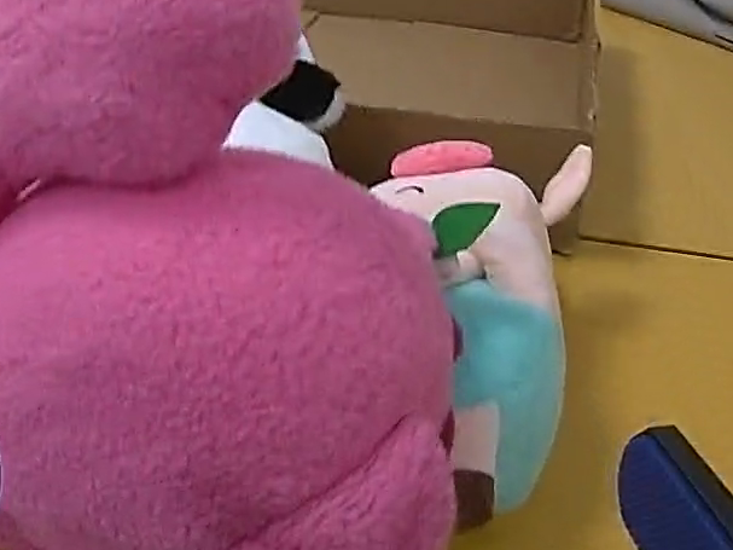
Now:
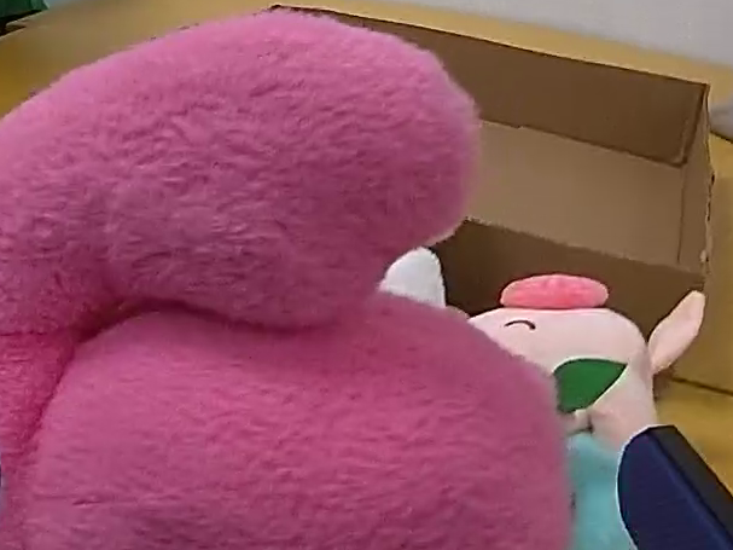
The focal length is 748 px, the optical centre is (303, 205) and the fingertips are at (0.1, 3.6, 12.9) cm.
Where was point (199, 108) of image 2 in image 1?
[52, 3]
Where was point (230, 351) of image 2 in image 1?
[107, 211]
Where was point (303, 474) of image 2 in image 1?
[175, 304]
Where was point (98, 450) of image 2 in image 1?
[5, 318]
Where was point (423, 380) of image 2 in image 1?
[274, 211]
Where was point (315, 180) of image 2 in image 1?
[153, 46]
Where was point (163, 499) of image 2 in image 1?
[63, 349]
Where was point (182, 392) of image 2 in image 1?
[70, 251]
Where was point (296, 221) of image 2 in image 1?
[142, 84]
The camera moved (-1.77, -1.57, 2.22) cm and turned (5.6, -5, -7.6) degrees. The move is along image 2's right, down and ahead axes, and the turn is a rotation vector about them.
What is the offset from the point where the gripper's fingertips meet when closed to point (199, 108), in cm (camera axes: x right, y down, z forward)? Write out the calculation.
Match in image 1: (52, 3)
Lens distortion: too large to triangulate
Depth by eye: about 14.1 cm
Right of the camera = (x - centre x) * depth / focal length = (199 - 303) * 14.1 / 748 = -2.0 cm
Down from the camera = (y - centre y) * depth / focal length = (108 - 205) * 14.1 / 748 = -1.8 cm
From the fingertips = (right, down, depth) - fingertips = (-2.0, -1.8, 14.1) - (0.1, 3.6, 12.9) = (-2.1, -5.4, 1.2) cm
Would closing now pinch that exact spot? no
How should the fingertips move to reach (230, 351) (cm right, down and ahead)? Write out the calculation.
Match in image 1: (107, 211)
Lens distortion: small
With the camera's turn undone = (107, 211) rotated by (-5.6, 5, 7.6) degrees = (171, 262)
Parallax in y = 262 - 351 = -89 px
Pixels from centre = 262 - 205 = 57 px
Depth = (focal length * move down - pixels from centre * move ahead) / parallax = (748 * (-1.57) - 57 * 2.22) / (-89) = (-1174.36 - 126.54) / (-89) = -1300.9 / (-89) = 14.6 cm
Right of the camera = (x - centre x) * depth / focal length = (230 - 303) * 14.6 / 748 = -1.4 cm
Down from the camera = (y - centre y) * depth / focal length = (351 - 205) * 14.6 / 748 = 2.8 cm
From the fingertips = (right, down, depth) - fingertips = (-1.4, 2.8, 14.6) - (0.1, 3.6, 12.9) = (-1.5, -0.8, 1.7) cm
Would closing now pinch that exact spot? no
